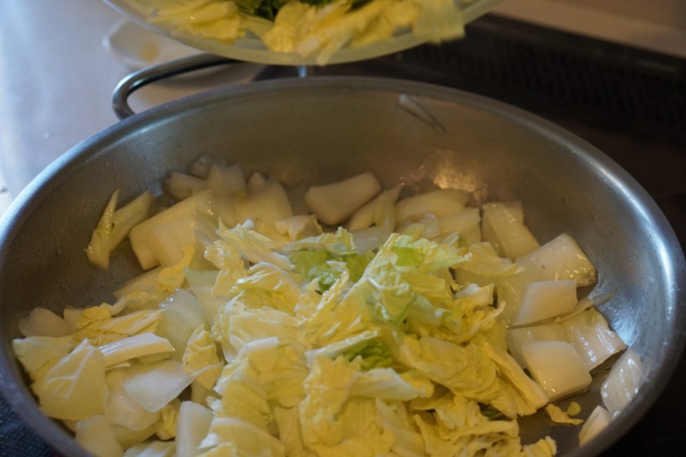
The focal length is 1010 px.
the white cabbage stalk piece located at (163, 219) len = 1.8 in
